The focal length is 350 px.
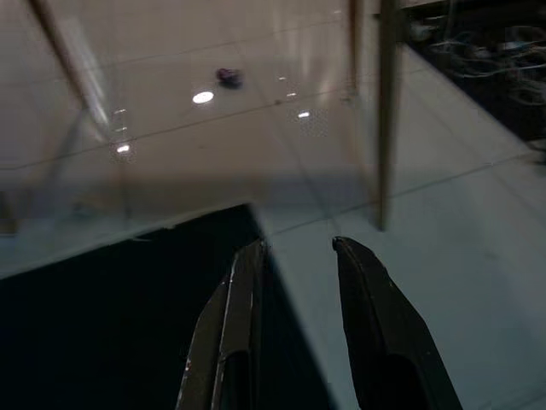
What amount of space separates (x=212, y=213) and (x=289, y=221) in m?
0.212

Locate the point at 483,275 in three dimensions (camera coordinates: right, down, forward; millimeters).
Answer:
(512, 183, 841)

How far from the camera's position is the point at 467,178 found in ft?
3.327

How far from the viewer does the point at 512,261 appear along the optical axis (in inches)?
33.82

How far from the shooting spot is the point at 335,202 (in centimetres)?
97.5

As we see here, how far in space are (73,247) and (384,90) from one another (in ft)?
2.769

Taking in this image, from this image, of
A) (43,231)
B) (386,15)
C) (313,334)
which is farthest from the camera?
(43,231)

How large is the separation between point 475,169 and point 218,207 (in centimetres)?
77.0

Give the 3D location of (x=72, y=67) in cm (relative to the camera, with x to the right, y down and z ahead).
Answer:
(-64.4, -42.4, 110.3)

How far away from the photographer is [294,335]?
759mm

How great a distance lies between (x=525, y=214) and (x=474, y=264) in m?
0.231

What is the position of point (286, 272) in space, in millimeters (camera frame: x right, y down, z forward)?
(31, 177, 849)

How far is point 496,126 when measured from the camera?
1146 millimetres

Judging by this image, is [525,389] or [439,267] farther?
[439,267]

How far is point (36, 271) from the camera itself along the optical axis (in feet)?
2.824

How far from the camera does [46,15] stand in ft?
3.099

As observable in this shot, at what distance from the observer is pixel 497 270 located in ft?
2.780

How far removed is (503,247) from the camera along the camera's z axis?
881 millimetres

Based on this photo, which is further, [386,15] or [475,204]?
[475,204]

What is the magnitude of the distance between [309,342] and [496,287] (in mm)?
473

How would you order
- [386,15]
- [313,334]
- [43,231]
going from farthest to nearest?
[43,231], [313,334], [386,15]

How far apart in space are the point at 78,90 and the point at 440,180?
47.41 inches

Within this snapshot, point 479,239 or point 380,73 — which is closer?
point 380,73
